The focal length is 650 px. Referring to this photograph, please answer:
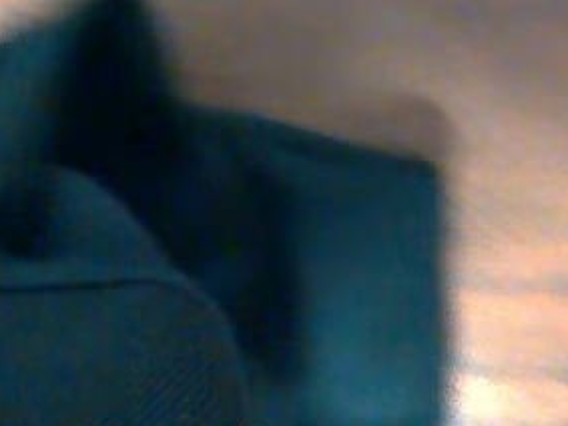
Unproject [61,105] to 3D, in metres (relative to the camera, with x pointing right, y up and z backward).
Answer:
(-0.085, 0.041, -0.247)

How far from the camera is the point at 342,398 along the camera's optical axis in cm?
23.0

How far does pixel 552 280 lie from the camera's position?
0.223 metres

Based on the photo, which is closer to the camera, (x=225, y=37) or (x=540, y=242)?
(x=540, y=242)

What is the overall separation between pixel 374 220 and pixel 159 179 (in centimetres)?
8.0

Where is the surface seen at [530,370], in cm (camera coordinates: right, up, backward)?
(8.4, -5.4, -22.3)

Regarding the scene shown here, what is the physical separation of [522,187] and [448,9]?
0.066 meters

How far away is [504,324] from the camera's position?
22.5cm

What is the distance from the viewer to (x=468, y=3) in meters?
0.232

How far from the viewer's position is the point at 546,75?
0.744 ft

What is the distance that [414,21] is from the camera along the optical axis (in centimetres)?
23.4

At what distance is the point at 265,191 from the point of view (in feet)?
0.776

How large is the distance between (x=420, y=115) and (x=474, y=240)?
4.7 centimetres

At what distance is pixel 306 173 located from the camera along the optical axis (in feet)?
0.771

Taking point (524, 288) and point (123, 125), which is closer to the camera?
point (524, 288)

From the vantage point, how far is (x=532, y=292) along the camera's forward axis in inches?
8.82

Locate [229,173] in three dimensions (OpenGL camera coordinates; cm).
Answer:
(-2.0, 1.4, -23.9)

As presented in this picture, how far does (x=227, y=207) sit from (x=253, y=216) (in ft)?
0.033

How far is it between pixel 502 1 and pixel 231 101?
3.89 inches

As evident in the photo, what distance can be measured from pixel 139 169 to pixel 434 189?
0.108 meters
